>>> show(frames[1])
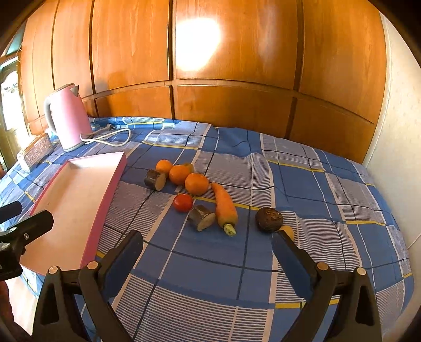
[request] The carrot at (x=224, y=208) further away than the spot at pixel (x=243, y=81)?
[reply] Nope
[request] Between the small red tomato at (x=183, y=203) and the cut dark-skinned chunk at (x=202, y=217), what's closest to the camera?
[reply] The cut dark-skinned chunk is nearer.
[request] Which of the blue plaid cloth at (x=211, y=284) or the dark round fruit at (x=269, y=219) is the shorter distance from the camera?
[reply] That's the blue plaid cloth.
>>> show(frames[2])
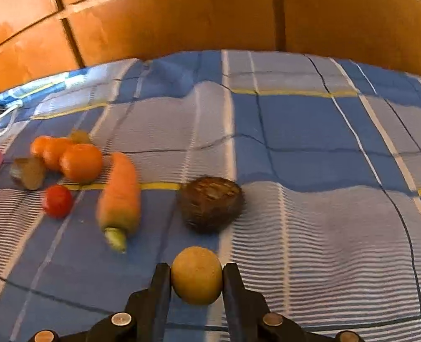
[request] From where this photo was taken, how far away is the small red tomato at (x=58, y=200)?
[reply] Looks like 18.6 centimetres.
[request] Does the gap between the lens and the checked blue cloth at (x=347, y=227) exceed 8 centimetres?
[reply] Yep
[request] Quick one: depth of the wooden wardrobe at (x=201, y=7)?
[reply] The depth is 37.6 centimetres.
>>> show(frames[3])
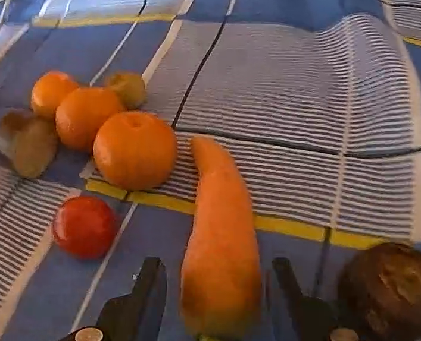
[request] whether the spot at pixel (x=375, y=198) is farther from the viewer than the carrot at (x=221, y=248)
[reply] Yep
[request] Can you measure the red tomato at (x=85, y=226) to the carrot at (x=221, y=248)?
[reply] About 6.4 centimetres, straight-line.
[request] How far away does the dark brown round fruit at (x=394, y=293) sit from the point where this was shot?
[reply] Roughly 11.1 centimetres from the viewpoint.
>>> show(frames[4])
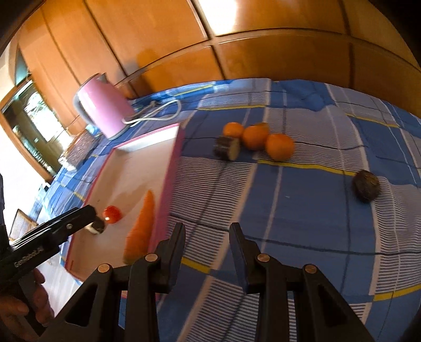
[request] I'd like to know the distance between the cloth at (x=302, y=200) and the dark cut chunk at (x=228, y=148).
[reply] It's about 11.8 centimetres.
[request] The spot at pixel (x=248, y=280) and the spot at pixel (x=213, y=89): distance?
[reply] approx 50.4 centimetres
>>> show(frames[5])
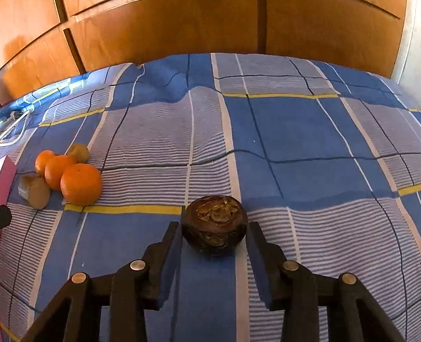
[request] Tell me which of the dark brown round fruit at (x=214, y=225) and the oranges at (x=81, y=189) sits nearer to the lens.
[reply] Looks like the dark brown round fruit.
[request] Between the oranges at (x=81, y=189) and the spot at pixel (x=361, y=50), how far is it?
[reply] Looks like 56.1 centimetres.
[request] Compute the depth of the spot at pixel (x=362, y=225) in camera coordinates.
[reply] Maybe 12.2 centimetres.
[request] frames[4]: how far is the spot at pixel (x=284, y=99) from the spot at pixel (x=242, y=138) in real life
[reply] That's roughly 16.8 centimetres.
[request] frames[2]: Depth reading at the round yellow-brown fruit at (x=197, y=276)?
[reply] Close to 10.5 centimetres.
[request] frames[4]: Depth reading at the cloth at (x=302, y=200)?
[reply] It's 16.1 centimetres away.
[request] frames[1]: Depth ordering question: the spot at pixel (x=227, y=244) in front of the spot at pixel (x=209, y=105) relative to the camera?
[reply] Yep
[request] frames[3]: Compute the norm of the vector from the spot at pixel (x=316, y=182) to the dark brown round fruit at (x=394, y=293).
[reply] Around 7.0 centimetres, point to point.
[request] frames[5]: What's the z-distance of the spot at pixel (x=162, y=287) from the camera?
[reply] Maybe 7.0 centimetres.
